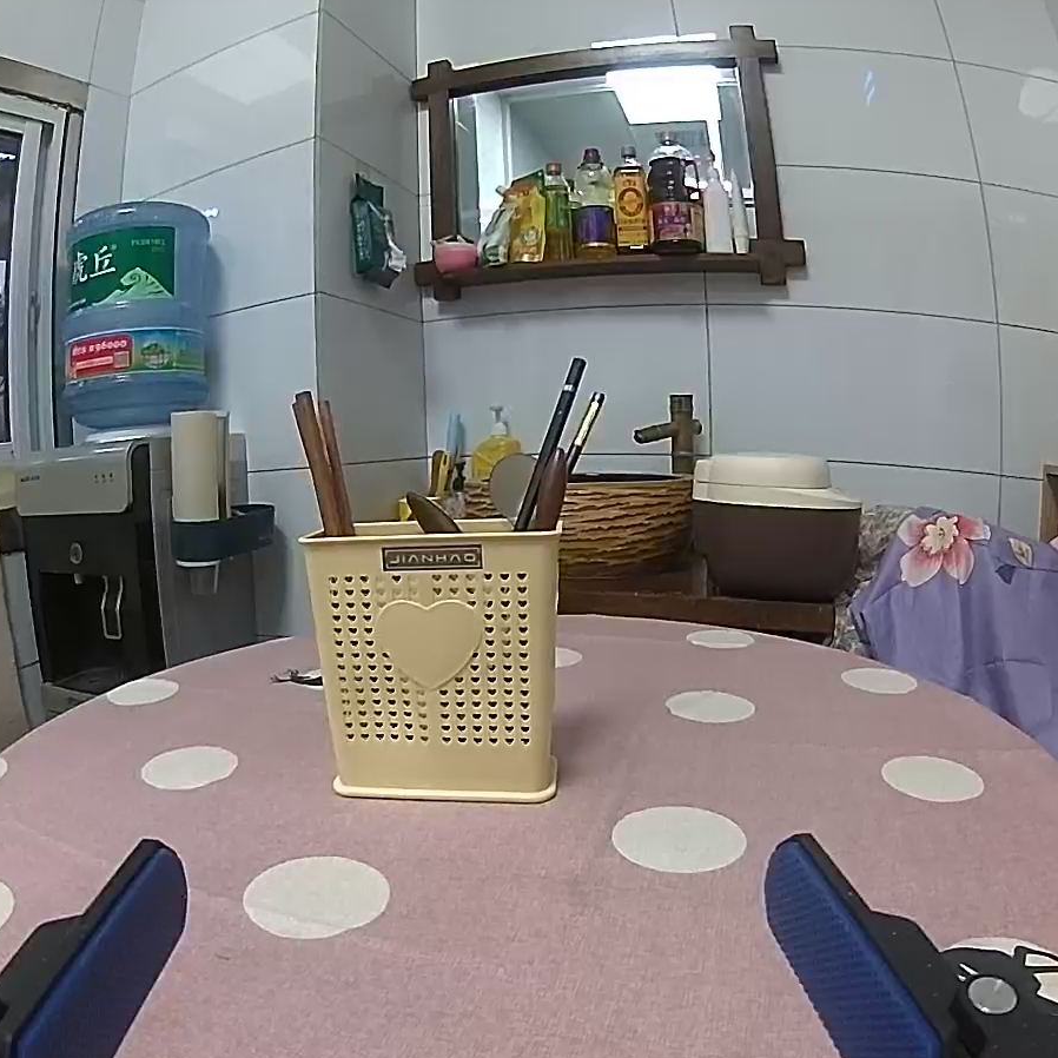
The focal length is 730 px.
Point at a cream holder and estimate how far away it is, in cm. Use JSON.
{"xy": [436, 669], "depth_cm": 39.7}
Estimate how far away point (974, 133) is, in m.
0.914
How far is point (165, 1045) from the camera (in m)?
0.222
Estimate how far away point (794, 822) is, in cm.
36.5
